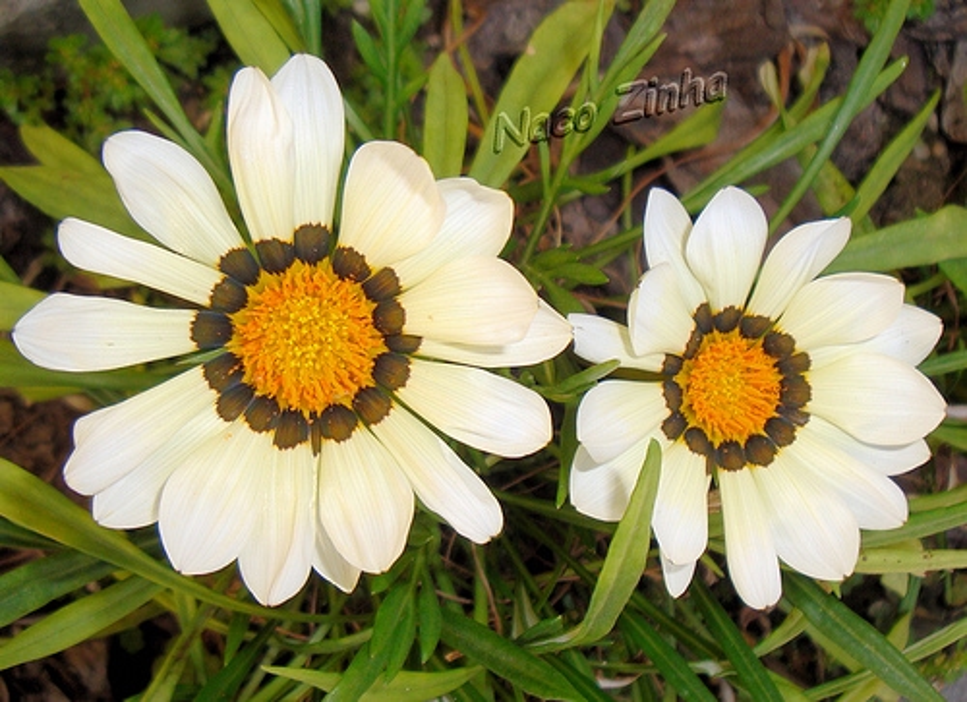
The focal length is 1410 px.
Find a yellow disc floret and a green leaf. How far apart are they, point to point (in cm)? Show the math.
Yellow disc floret: pixel (306, 337), depth ≈ 18.1 cm
Green leaf: pixel (619, 559), depth ≈ 17.3 cm
Gap in the image plane ≈ 4.8 cm
Depth gap = 18.1 − 17.3 = 0.8 cm
Distance = √(gap in the image plane² + depth gap²) = √(4.8² + 0.8²) = 4.9 cm
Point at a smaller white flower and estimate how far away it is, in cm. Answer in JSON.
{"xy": [757, 397], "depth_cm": 19.7}
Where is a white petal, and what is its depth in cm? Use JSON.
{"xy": [101, 333], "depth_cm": 17.5}
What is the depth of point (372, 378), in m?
0.187
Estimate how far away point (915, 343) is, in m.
0.199
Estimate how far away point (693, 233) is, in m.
0.184
